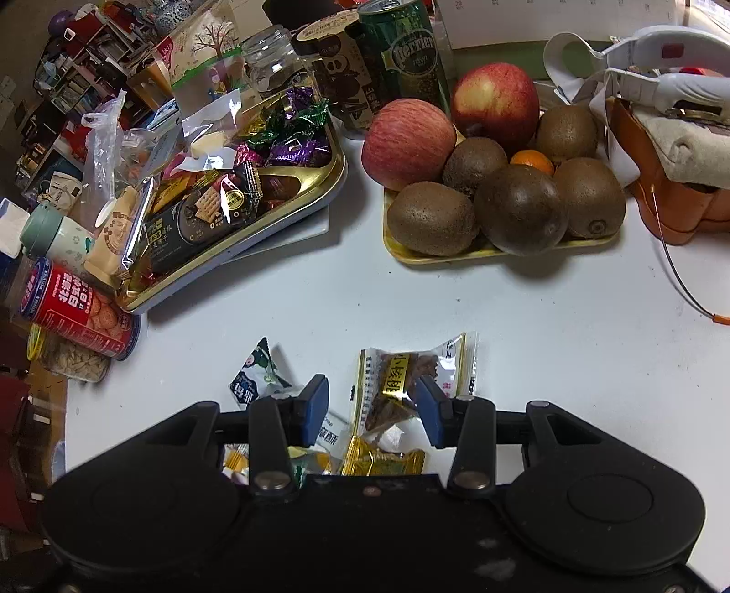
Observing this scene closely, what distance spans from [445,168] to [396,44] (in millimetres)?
115

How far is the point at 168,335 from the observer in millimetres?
328

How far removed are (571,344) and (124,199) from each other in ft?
1.617

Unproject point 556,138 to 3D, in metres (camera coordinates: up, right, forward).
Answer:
(0.124, 0.141, 0.215)

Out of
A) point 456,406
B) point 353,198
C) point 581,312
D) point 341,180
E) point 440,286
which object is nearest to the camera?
point 456,406

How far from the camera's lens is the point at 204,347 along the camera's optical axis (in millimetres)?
302

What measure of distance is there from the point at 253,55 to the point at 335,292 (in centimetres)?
33.5

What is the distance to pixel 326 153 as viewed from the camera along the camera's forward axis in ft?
0.878

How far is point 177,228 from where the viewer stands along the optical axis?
0.270m

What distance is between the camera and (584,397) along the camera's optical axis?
18.1cm

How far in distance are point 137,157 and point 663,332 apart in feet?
2.444

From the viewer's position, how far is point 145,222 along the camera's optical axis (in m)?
0.289

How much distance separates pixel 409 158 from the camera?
0.228 m

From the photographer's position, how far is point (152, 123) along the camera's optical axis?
55.9 centimetres

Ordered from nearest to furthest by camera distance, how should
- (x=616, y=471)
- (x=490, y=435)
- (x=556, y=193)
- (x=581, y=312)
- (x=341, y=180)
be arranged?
(x=616, y=471) < (x=490, y=435) < (x=556, y=193) < (x=581, y=312) < (x=341, y=180)

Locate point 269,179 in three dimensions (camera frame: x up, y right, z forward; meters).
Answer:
(0.103, -0.090, 0.270)

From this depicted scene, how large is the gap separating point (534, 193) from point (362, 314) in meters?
0.151

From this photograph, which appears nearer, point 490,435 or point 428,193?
point 490,435

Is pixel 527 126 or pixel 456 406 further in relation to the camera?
pixel 527 126

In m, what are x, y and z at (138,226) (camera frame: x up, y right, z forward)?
(0.079, -0.257, 0.299)

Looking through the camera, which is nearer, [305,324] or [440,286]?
[440,286]

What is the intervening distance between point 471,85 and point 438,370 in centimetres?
21.1

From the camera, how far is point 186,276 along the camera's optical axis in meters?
0.287
